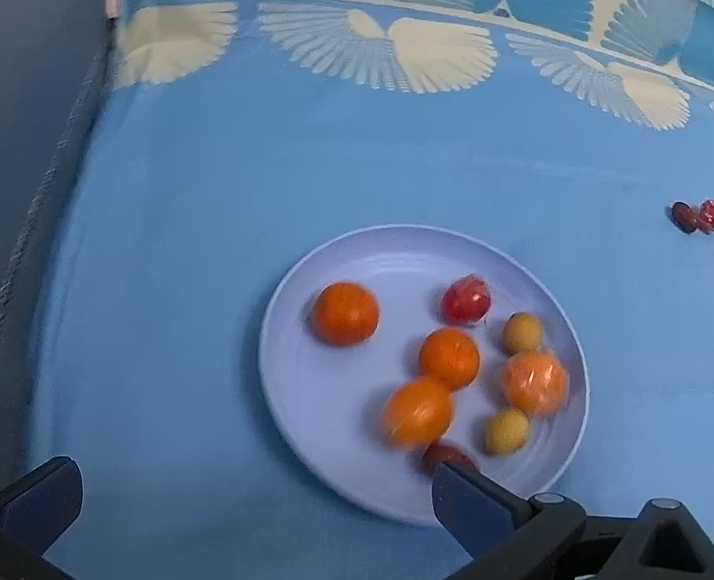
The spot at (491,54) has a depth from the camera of 0.591m.
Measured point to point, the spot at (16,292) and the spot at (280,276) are 0.172m apart.
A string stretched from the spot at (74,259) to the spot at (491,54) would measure 0.515m.
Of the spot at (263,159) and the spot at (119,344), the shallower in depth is the spot at (119,344).
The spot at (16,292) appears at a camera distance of 0.280m.
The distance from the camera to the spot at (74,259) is 0.324m.
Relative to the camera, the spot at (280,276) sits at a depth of 0.357m.
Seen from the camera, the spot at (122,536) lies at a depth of 0.235m.
